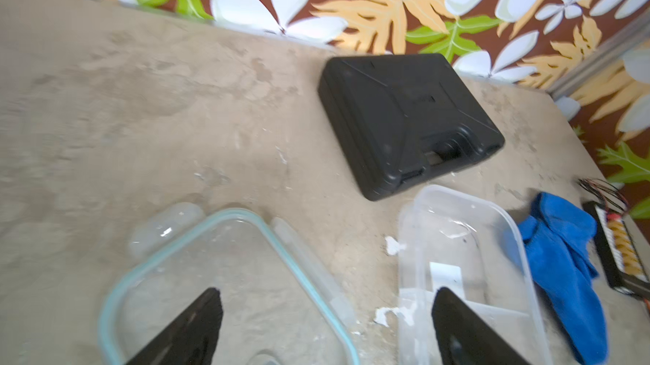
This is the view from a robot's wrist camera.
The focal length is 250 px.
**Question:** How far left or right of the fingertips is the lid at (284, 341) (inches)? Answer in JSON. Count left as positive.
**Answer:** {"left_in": 1.7}

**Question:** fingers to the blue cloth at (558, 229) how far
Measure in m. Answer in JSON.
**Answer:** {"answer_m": 0.419}

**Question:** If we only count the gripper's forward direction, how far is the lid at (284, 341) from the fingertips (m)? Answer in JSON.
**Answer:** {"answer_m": 0.069}

